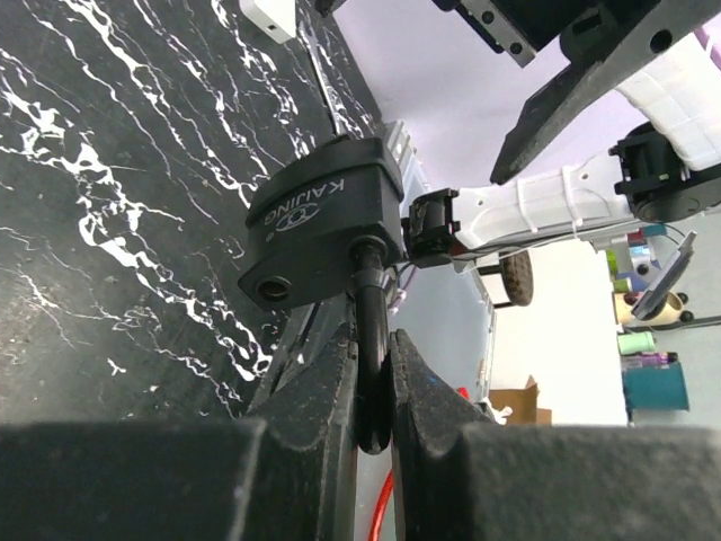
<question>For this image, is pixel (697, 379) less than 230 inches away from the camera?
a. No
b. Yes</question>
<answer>b</answer>
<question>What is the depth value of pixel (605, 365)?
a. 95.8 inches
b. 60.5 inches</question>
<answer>a</answer>
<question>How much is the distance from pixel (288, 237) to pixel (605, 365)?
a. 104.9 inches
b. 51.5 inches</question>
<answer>a</answer>
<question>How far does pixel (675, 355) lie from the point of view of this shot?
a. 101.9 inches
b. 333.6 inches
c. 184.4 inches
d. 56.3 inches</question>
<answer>a</answer>
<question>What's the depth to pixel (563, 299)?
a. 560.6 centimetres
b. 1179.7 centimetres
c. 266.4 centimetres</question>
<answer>c</answer>
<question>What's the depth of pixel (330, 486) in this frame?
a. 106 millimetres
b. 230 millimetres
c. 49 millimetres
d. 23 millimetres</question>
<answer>c</answer>
